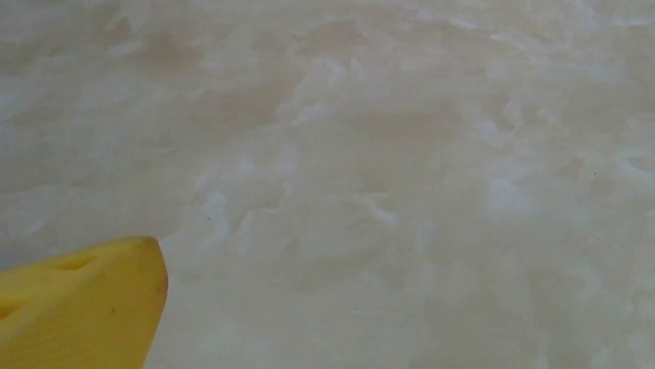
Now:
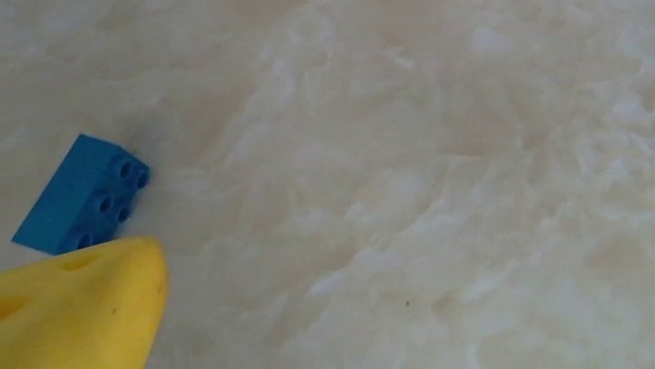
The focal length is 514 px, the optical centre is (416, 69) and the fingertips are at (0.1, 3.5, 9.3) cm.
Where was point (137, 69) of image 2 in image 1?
[30, 182]
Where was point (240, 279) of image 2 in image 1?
out of view
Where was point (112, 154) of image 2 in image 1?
out of view
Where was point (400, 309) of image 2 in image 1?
out of view
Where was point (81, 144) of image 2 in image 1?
out of view
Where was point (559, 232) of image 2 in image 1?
out of view
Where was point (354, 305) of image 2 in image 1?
out of view
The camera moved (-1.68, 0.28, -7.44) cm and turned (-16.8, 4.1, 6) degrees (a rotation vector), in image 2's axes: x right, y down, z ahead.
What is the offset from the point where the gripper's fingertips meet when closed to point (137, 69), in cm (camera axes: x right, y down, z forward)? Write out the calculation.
Same point in image 1: (30, 182)
Lens distortion: small
With the camera's turn undone = (30, 182) rotated by (16.8, -4.1, -6) degrees = (-10, 74)
Shift in x = -10 - 137 = -147 px
Pixels from centre = -10 - 416 = -426 px
Depth = (focal length * move right - pixels from centre * move ahead) / shift = (514 * (-1.68) - (-426) * (-7.44)) / (-147) = (-863.52 - 3169.44) / (-147) = -4032.96 / (-147) = 27.4 cm
Right of the camera = (x - centre x) * depth / focal length = (137 - 416) * 27.4 / 514 = -14.9 cm
Down from the camera = (y - centre y) * depth / focal length = (69 - 69) * 27.4 / 514 = 0.0 cm
Offset = (right, down, depth) - fingertips = (-14.9, 0.0, 27.4) - (0.1, 3.5, 9.3) = (-15.0, -3.5, 18.1) cm
Would the fingertips close on that exact spot? no
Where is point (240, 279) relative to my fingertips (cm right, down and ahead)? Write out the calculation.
Same point in image 1: out of view, so can't triangulate
Estimated depth: about 22.5 cm
Right of the camera = (x - centre x) * depth / focal length = (240 - 416) * 22.5 / 514 = -7.7 cm
Down from the camera = (y - centre y) * depth / focal length = (279 - 69) * 22.5 / 514 = 9.2 cm
Offset = (right, down, depth) - fingertips = (-7.7, 9.2, 22.5) - (0.1, 3.5, 9.3) = (-7.8, 5.7, 13.2) cm
Would the fingertips close on that exact spot? no
